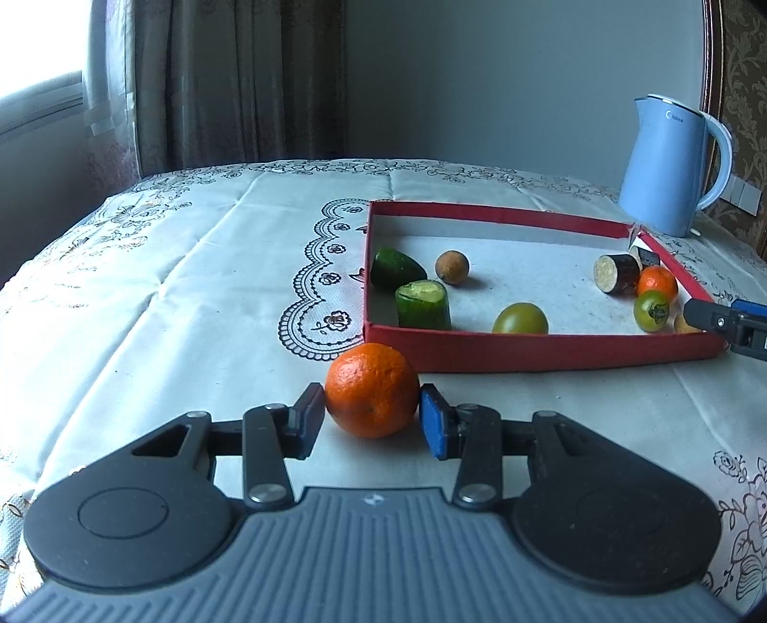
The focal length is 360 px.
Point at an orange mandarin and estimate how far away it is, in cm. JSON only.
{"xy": [372, 389], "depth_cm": 13.6}
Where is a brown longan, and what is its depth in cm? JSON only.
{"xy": [452, 267], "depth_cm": 26.1}
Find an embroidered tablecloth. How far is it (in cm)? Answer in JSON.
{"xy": [192, 288], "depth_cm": 26.4}
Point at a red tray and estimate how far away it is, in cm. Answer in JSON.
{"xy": [542, 352], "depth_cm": 18.4}
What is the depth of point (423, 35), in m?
0.94
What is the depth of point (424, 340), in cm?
18.2
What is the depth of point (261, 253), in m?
0.31
